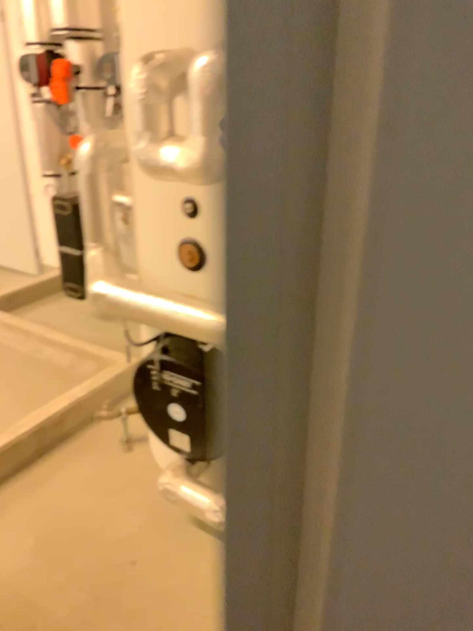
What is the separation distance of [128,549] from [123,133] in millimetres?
1313

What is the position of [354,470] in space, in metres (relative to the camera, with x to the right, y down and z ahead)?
(0.03, 0.04, 0.14)

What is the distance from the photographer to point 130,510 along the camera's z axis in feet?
6.04

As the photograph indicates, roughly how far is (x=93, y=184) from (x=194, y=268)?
1.56 feet

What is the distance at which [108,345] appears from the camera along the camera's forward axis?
290 cm

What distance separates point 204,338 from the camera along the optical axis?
142 centimetres

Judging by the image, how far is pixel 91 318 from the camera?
3.24m

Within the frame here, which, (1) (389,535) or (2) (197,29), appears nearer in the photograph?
(1) (389,535)

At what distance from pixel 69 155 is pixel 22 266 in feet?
4.31

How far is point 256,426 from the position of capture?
0.58ft

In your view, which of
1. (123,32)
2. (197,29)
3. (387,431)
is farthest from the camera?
(123,32)

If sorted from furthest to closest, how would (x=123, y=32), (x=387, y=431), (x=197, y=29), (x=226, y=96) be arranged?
(x=123, y=32) > (x=197, y=29) > (x=226, y=96) > (x=387, y=431)

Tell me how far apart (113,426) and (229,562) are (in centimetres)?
218

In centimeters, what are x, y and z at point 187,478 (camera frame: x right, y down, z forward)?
(-16, 55, 174)

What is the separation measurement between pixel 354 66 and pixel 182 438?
1704mm

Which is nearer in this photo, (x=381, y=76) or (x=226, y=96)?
(x=381, y=76)

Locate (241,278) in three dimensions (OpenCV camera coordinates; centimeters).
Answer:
(0, -1, 17)

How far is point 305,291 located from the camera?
166 millimetres

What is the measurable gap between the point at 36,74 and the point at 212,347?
219 centimetres

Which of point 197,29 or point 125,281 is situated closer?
point 197,29

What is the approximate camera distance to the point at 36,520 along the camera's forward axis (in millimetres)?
1802

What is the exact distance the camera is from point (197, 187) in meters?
1.48

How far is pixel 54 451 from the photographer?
6.98 ft
